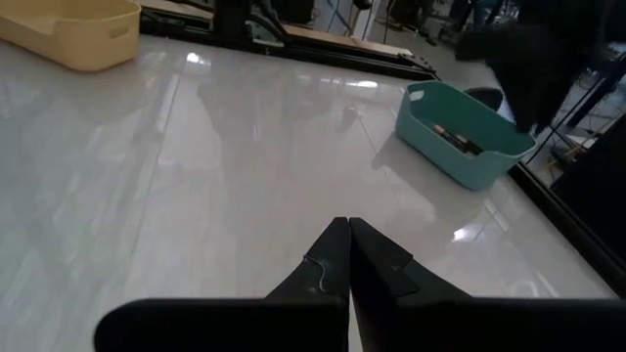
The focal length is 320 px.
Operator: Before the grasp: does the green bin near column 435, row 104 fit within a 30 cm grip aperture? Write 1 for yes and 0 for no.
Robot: 1
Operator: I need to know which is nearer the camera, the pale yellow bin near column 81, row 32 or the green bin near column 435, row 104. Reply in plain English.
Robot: That's the pale yellow bin.
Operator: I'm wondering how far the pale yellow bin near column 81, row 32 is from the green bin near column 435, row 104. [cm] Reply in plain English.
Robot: About 43 cm, straight-line.
